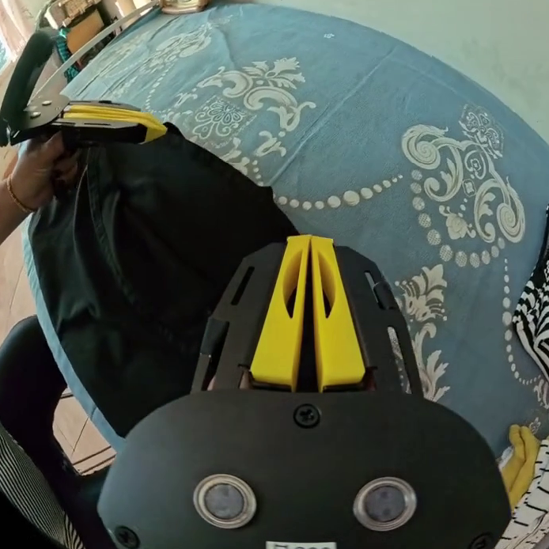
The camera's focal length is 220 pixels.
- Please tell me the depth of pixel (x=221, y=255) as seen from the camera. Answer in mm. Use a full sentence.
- In this image, the depth of pixel (x=221, y=255) is roughly 238 mm.
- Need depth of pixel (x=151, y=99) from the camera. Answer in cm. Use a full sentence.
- The camera sees pixel (x=151, y=99) at a depth of 32.8 cm.
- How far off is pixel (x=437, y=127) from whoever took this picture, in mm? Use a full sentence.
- The distance between the lens and pixel (x=437, y=127) is 227 mm.
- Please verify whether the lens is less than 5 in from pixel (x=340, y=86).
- Nope
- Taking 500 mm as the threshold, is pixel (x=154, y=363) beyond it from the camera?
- Nope
